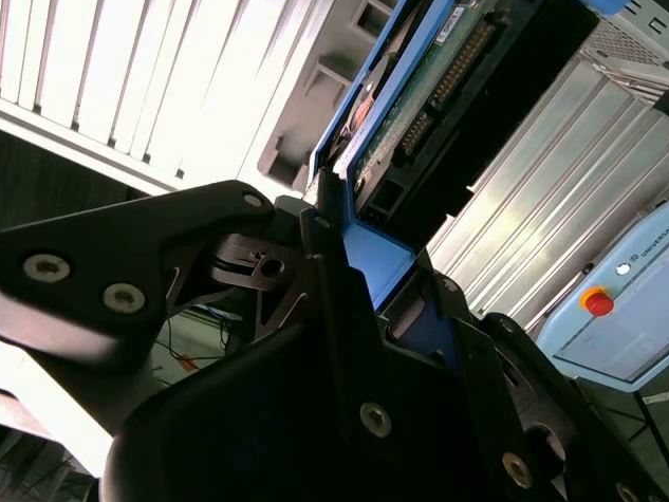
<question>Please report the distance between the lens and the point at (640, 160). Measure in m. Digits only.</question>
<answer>0.470</answer>
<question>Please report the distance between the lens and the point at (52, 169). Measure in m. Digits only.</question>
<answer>1.338</answer>
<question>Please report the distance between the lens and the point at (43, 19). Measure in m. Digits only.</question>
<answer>0.397</answer>
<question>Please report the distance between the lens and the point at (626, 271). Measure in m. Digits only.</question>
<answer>0.502</answer>
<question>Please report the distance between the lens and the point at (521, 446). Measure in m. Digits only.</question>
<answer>0.079</answer>
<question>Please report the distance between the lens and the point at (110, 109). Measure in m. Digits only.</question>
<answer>0.442</answer>
